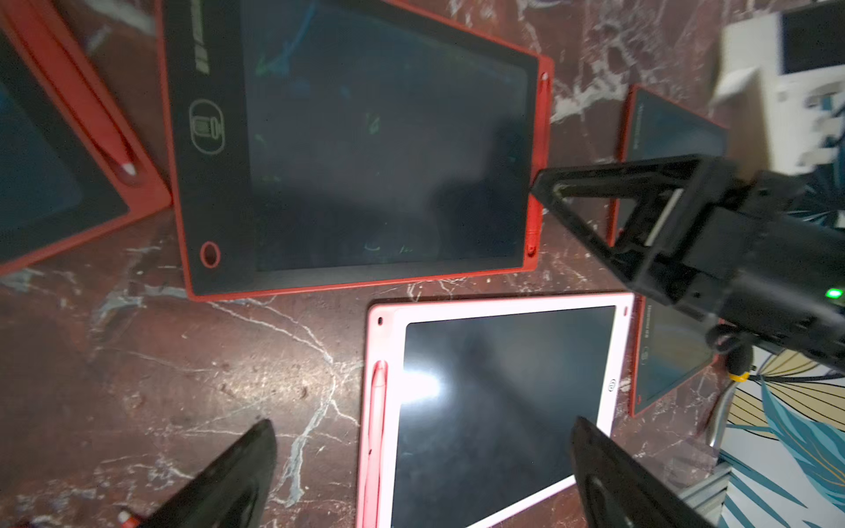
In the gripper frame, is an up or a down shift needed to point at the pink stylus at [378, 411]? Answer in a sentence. Move the gripper down.
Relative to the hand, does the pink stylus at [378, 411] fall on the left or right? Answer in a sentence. Pretty sure it's left.
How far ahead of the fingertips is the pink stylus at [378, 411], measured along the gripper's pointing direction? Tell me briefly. Approx. 64 millimetres.
